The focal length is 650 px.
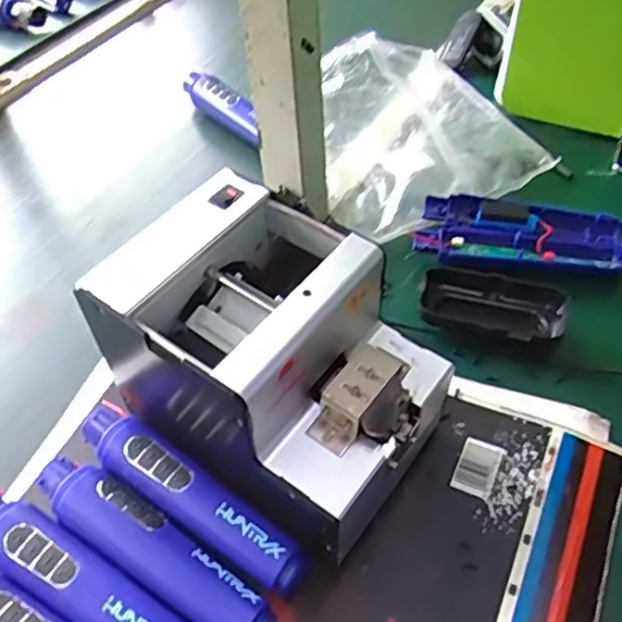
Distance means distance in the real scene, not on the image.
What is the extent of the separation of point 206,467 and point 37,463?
0.390ft

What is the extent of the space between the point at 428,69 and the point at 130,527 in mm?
519

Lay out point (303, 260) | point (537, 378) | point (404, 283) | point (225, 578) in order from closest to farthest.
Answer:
point (225, 578)
point (303, 260)
point (537, 378)
point (404, 283)

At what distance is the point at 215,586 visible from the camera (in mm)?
364

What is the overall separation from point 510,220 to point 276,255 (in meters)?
0.234

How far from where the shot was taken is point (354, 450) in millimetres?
365

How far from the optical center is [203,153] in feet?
2.291

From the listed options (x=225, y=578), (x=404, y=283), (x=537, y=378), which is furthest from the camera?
(x=404, y=283)

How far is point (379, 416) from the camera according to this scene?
0.368 meters

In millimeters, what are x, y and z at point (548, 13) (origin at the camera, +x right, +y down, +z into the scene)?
(226, -283, 615)

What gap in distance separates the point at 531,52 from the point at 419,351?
1.571 feet

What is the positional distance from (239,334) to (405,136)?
33.6 cm

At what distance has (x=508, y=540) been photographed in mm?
399

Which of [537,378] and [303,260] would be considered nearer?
[303,260]

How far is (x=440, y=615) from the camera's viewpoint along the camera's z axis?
1.237 feet

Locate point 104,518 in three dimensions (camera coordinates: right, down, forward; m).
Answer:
(-0.125, 0.125, 0.389)

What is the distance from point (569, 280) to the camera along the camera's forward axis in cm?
51.8

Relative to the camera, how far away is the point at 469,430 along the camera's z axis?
450 millimetres

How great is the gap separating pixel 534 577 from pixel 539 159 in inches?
15.29

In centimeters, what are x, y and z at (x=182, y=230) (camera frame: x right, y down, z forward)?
(-7.6, -4.8, 38.4)

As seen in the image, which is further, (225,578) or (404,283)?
(404,283)

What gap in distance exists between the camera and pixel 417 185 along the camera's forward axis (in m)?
0.574

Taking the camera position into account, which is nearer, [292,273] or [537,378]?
[292,273]
